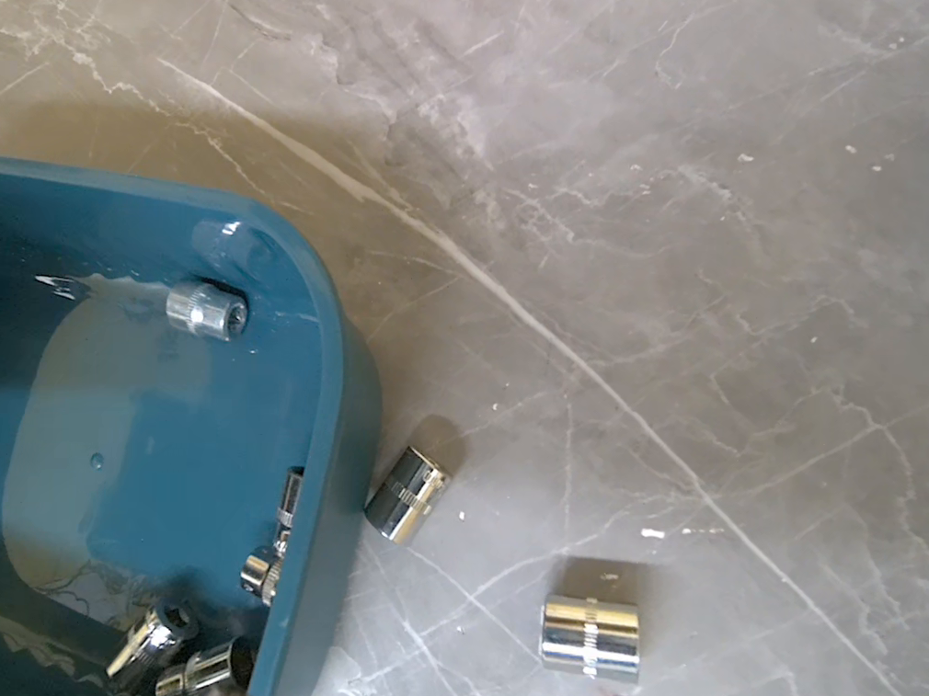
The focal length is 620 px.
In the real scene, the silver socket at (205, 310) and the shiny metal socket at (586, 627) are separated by 16 cm, point to point.
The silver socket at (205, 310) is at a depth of 22 cm.
